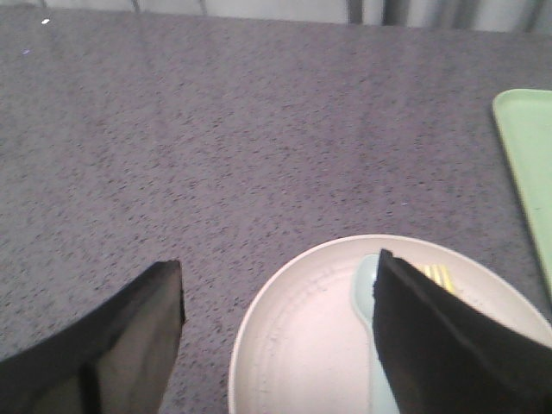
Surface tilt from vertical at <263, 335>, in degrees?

43 degrees

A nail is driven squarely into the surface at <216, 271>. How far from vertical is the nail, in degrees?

0 degrees

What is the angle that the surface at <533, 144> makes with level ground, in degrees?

1 degree

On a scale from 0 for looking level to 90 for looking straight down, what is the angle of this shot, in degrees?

52 degrees

